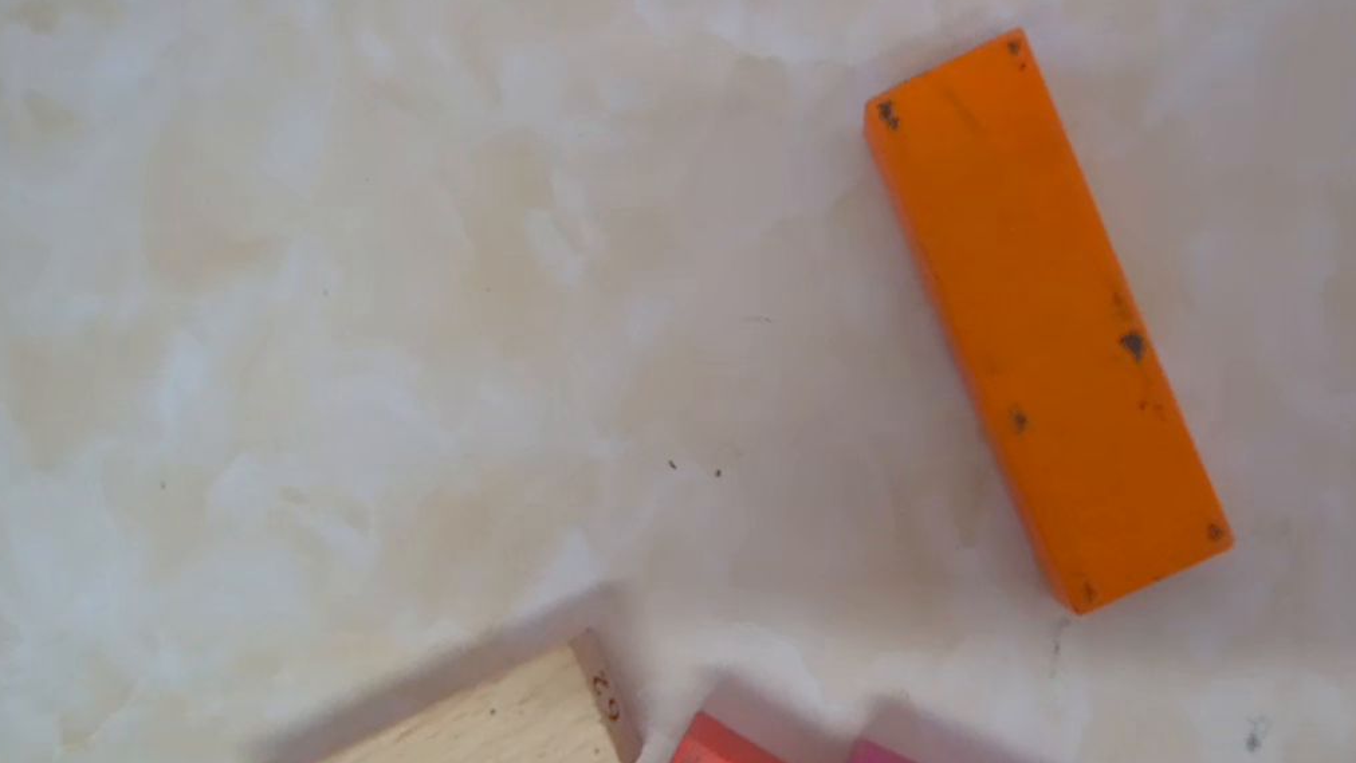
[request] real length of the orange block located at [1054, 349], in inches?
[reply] 3 in
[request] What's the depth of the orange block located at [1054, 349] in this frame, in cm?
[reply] 15 cm
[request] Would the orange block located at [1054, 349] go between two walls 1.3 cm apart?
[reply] nope
